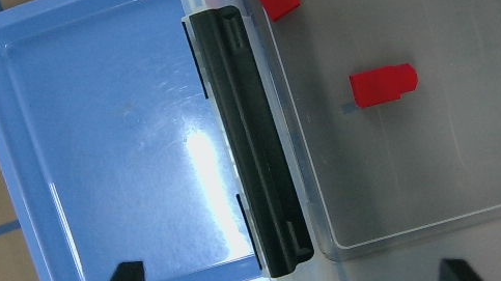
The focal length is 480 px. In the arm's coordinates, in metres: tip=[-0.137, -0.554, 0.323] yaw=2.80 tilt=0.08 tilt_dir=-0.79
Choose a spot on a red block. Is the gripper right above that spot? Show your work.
Red block: pixel (381, 85)
Where the gripper would land: (293, 126)
Gap right in the image ~ 0.081 m
Gap up in the image ~ 0.044 m
Image right, in the arm's axes = (cos(yaw), sin(yaw)) = (cos(2.80), sin(2.80)) = (-0.942, 0.335)
Image up, in the arm's axes = (-sin(yaw), cos(yaw)) = (-0.335, -0.942)
Move = gap right * image right + gap up * image up = 0.081 * (-0.942, 0.335) + 0.044 * (-0.335, -0.942) = (-0.091, -0.014) m
New position = tip + move = (-0.137, -0.554) + (-0.091, -0.014) = (-0.228, -0.568) m
Distance to move = sqrt((-0.091)**2 + (-0.014)**2) = 0.092 m
Lined up (within 0.02 m)? 0.092 >= 0.02, so no
